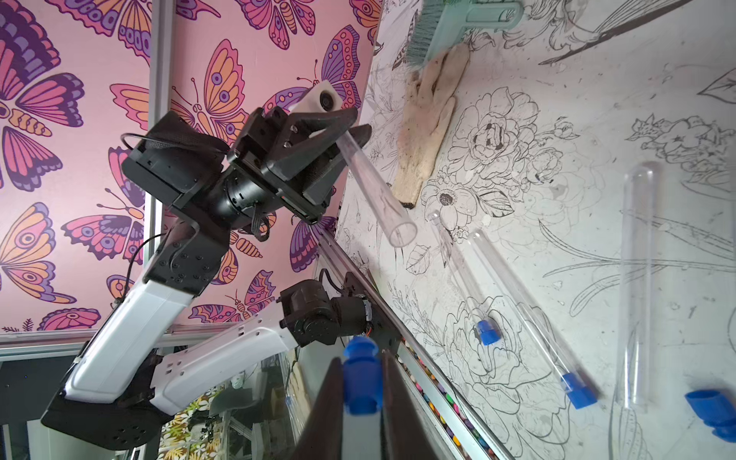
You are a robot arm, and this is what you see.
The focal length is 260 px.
What's the distance between the glove near column 431, row 119 and the point at column 657, row 202?
Answer: My estimate is 24.5 centimeters.
I'm trying to tell which is farther from the camera, the point at column 657, row 202 or the point at column 243, row 109.
Answer: That would be the point at column 243, row 109.
Give me the depth of the brush near column 458, row 20.
Answer: Depth: 33.8 centimeters.
I'm trying to figure out how much farther back the glove near column 431, row 119 is than the point at column 332, row 437. Any idea?
Answer: Looks like 29.7 centimeters.
